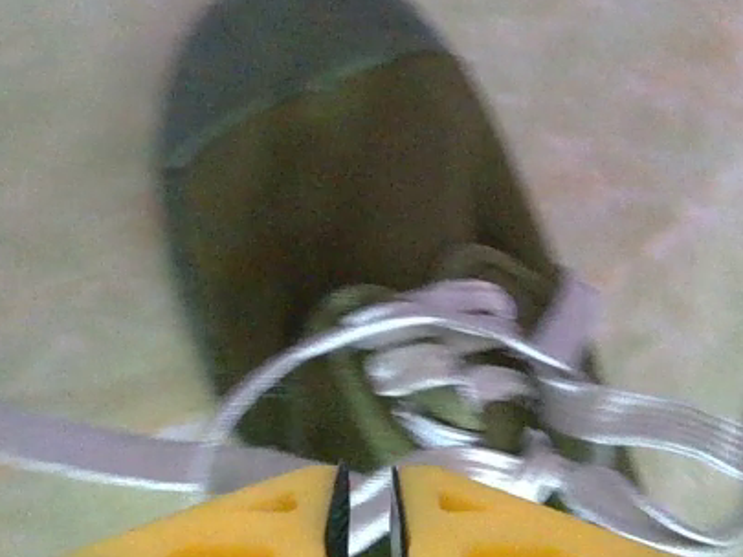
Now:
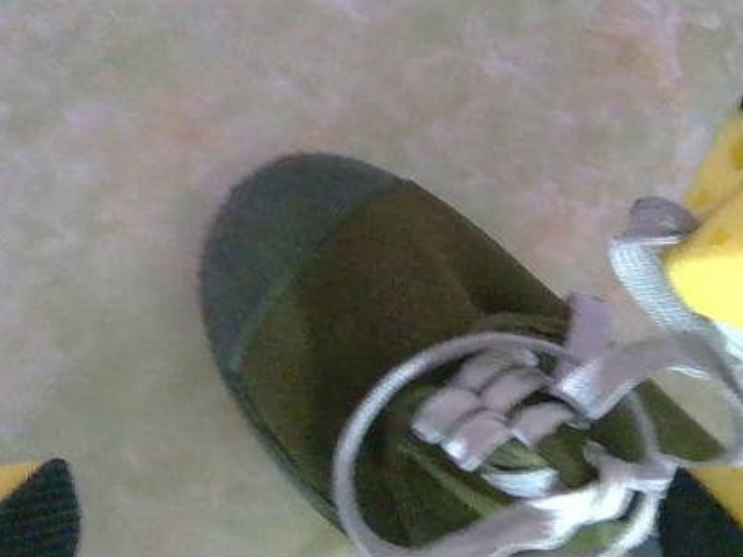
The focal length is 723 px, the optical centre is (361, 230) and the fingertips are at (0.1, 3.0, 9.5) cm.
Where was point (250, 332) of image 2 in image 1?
[209, 137]
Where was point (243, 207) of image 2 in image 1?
out of view
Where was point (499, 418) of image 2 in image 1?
[448, 360]
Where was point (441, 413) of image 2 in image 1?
[382, 324]
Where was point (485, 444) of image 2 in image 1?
[418, 381]
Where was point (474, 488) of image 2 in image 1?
[384, 417]
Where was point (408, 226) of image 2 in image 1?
[432, 111]
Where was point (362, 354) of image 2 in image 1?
[321, 223]
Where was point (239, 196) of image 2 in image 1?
out of view
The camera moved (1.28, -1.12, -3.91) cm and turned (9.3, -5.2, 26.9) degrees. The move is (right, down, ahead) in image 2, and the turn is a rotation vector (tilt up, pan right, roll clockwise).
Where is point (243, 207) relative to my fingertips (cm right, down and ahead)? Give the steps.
Match in image 1: out of view, so can't triangulate
Depth ≈ 23.2 cm
Right of the camera = (x − centre x) × depth ÷ focal length = (243 − 361) × 23.2 ÷ 723 = -3.8 cm
Down from the camera = (y − centre y) × depth ÷ focal length = (207 − 230) × 23.2 ÷ 723 = -0.7 cm
Offset = (right, down, depth) − fingertips = (-3.8, -0.7, 23.2) − (0.1, 3.0, 9.5) = (-3.9, -3.7, 13.7) cm
Would closing now pinch that exact spot? no
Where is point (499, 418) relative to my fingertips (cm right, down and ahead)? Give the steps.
Match in image 1: (448, 360)
Lens distortion: small
Without the rotation = (448, 360) rotated by (-9.3, 5.2, -26.9) degrees = (599, 412)
Shift in x = 599 − 499 = 100 px
Pixels from centre = 599 − 361 = 238 px
Depth = (focal length × move right − pixels from centre × move ahead) ÷ shift = (723 × 1.28 − 238 × (-3.91)) ÷ 100 = (925.44 − (-930.58)) ÷ 100 = 1856.02 ÷ 100 = 18.6 cm
Right of the camera = (x − centre x) × depth ÷ focal length = (499 − 361) × 18.6 ÷ 723 = 3.6 cm
Down from the camera = (y − centre y) × depth ÷ focal length = (418 − 230) × 18.6 ÷ 723 = 4.8 cm
Offset = (right, down, depth) − fingertips = (3.6, 4.8, 18.6) − (0.1, 3.0, 9.5) = (3.5, 1.8, 9.1) cm
Would closing now pinch that exact spot? no
